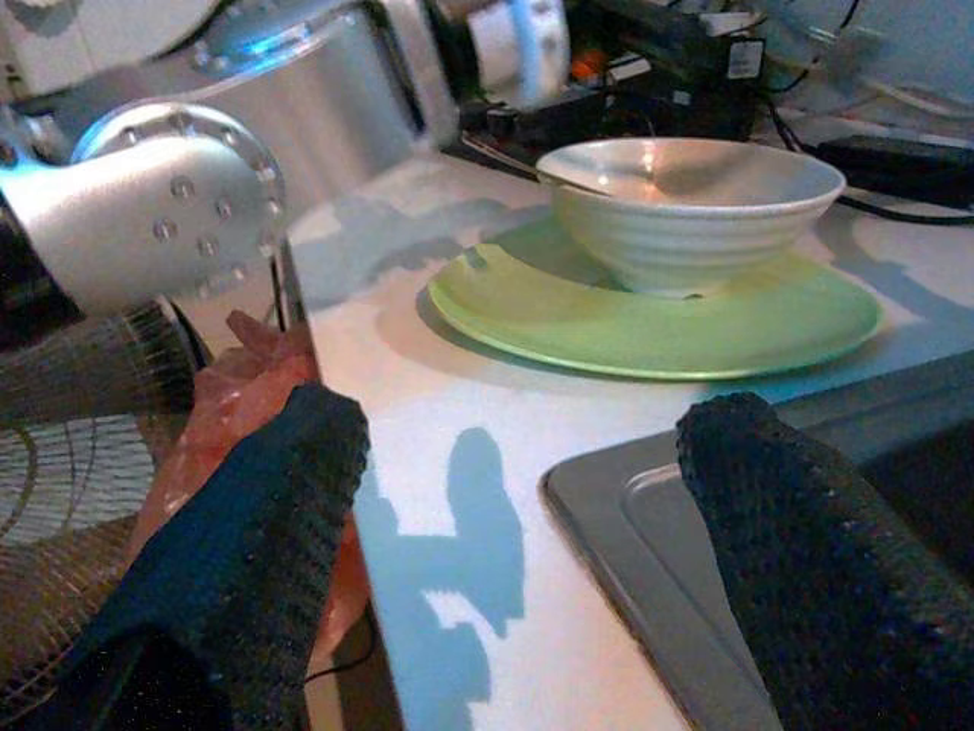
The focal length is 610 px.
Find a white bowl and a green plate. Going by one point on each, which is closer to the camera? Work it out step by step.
White bowl: at (691, 212), depth ≈ 27.1 cm
Green plate: at (525, 293), depth ≈ 35.0 cm
Compare the depths: 27.1 < 35.0
Answer: white bowl
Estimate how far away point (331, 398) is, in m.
0.098
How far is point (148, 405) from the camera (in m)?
0.500
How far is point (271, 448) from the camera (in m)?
0.078
